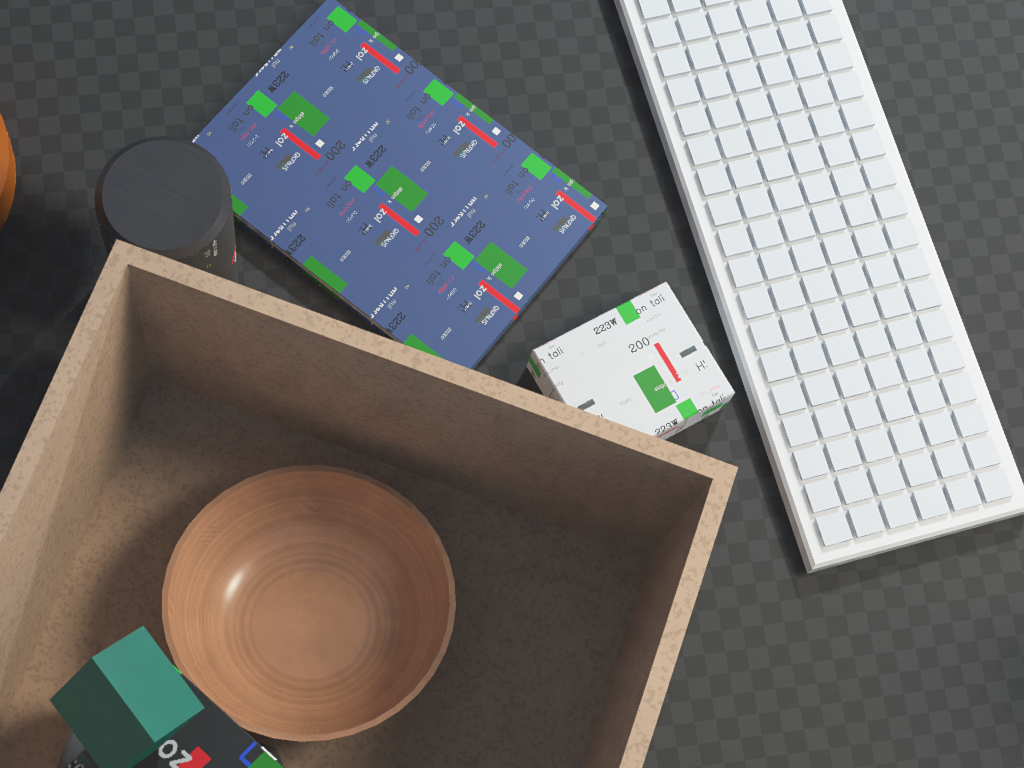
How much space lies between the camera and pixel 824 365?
1.045 meters

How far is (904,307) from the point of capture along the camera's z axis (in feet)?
3.481

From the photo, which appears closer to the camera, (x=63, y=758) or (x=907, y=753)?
(x=63, y=758)

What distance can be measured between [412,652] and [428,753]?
0.179 ft

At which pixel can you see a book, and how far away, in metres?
[395,189], 1.056 metres

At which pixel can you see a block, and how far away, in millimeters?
[126,701], 816 millimeters

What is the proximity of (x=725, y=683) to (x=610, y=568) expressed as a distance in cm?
8.5

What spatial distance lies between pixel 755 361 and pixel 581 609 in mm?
169

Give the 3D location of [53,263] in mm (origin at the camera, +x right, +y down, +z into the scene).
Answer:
(-249, -66, 1033)

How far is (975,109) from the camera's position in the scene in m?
1.124

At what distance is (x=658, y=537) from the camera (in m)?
0.971

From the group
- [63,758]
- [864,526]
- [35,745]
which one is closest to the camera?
[63,758]

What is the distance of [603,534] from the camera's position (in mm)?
1000

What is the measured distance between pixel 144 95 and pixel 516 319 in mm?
245

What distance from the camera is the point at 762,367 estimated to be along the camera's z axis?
3.426 feet

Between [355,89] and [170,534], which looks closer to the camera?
[170,534]

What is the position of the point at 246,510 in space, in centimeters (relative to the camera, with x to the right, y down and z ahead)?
(-13.7, 6.5, 97.8)

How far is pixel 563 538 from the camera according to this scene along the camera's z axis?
101.4 centimetres

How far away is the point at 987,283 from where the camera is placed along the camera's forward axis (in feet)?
3.576
